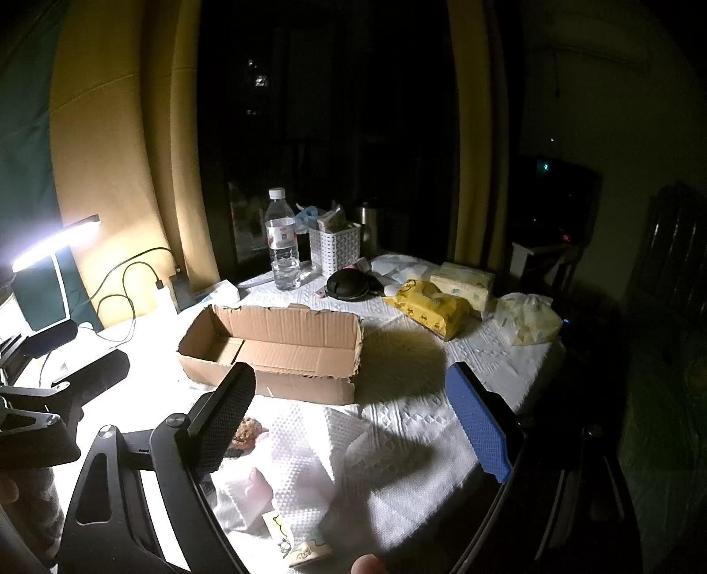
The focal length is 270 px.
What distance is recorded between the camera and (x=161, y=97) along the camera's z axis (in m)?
0.298

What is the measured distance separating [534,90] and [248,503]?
237.0 centimetres

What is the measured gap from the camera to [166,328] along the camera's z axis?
444mm

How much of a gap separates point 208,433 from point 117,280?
533 mm

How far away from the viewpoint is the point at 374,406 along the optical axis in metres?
0.339

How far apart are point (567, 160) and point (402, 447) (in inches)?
77.64

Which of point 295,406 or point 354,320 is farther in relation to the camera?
point 354,320

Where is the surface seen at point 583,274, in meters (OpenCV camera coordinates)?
(1.656, -0.095, 1.407)

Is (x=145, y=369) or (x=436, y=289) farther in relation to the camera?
(x=436, y=289)

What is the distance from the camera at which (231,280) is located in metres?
0.635

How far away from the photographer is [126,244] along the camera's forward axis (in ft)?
1.239

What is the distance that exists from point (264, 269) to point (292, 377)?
1.445 feet

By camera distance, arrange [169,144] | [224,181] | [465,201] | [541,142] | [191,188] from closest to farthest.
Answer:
[169,144]
[191,188]
[224,181]
[465,201]
[541,142]

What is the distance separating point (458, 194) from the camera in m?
0.817

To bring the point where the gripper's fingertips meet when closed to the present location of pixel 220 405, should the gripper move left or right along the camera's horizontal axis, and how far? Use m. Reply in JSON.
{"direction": "left", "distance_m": 0.047}

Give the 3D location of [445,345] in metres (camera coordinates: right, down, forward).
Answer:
(0.163, 0.099, 0.441)

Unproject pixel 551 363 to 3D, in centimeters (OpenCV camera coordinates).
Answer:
(37.5, 14.0, 39.0)

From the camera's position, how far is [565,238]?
1.165 metres

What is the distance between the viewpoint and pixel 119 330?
0.418m

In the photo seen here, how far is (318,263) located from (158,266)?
37.6cm

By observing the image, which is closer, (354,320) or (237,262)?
(354,320)

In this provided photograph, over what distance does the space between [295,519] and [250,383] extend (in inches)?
6.69

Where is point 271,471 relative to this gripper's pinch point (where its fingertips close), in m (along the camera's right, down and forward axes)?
(-0.075, 0.136, 0.077)

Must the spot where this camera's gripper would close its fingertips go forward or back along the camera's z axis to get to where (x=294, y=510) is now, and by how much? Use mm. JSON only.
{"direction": "forward", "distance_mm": 48}

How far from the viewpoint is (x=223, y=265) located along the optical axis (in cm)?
61.0

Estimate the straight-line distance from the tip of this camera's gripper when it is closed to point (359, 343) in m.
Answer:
0.222

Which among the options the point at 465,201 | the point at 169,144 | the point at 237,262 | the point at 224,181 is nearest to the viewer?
the point at 169,144
